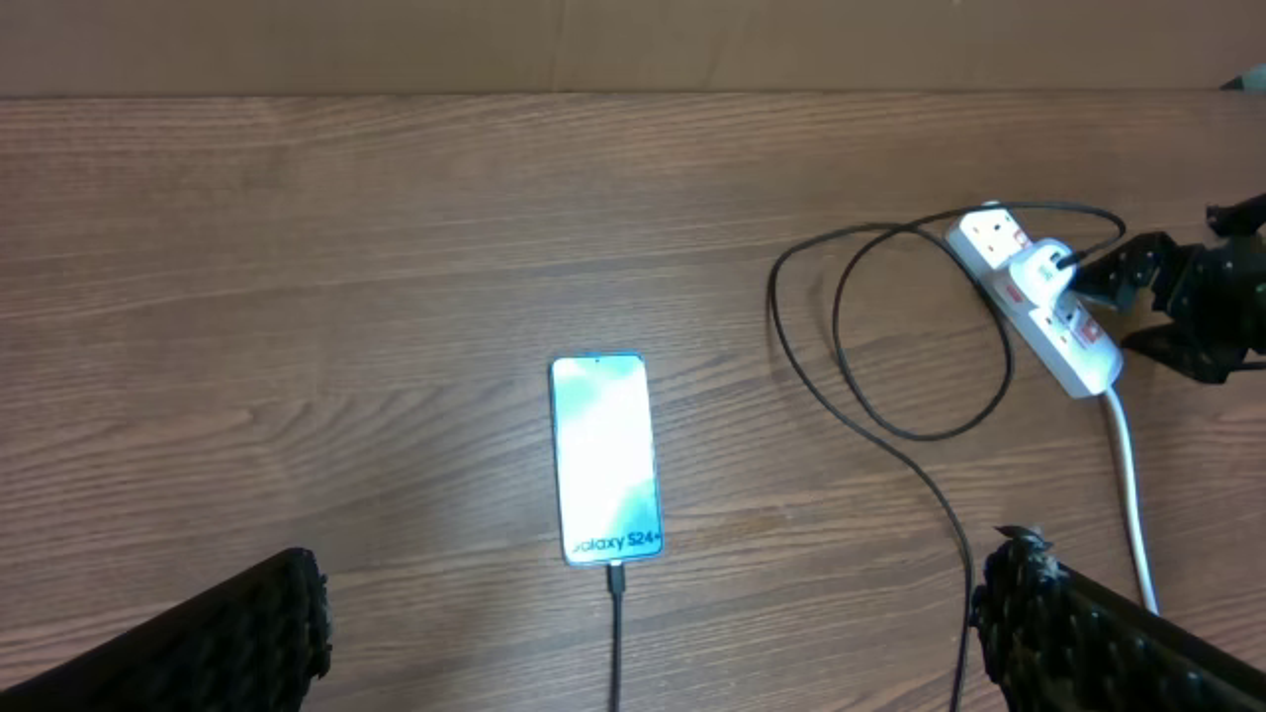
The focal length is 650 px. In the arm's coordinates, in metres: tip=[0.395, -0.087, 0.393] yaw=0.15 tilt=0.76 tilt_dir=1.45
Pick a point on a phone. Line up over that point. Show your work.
Phone: at (600, 392)
Where the gripper would land: (498, 545)
Gap right in the picture ≈ 0.071 m
Gap up in the picture ≈ 0.117 m
Picture right, in the arm's axes = (cos(yaw), sin(yaw)) = (cos(0.15), sin(0.15)) = (0.989, 0.149)
Picture up, in the arm's axes = (-sin(yaw), cos(yaw)) = (-0.149, 0.989)
Move = gap right * picture right + gap up * picture up = 0.071 * (0.989, 0.149) + 0.117 * (-0.149, 0.989) = (0.053, 0.126) m
Target = tip + move = (0.395, -0.087) + (0.053, 0.126) = (0.448, 0.039) m
Length of the move = sqrt(0.053^2 + 0.126^2) = 0.137 m
Lined up before moving (within 0.02 m)? 0.137 >= 0.02, so no
